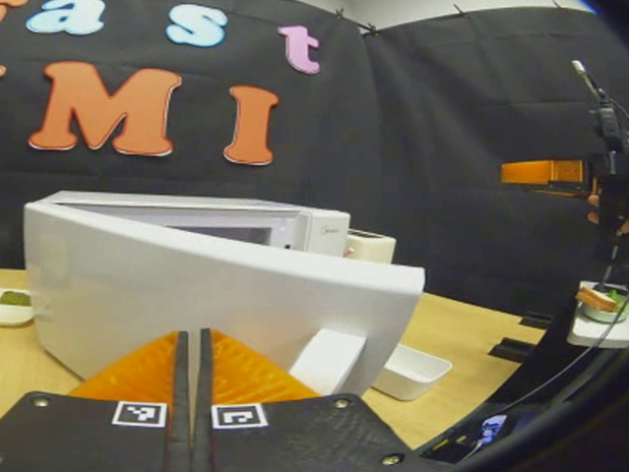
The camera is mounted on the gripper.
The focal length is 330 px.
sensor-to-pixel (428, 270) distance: 1.249 m.
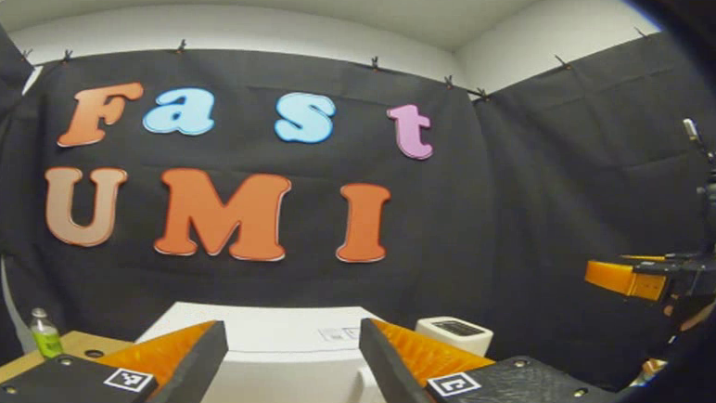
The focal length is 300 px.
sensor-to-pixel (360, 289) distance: 0.716 m.
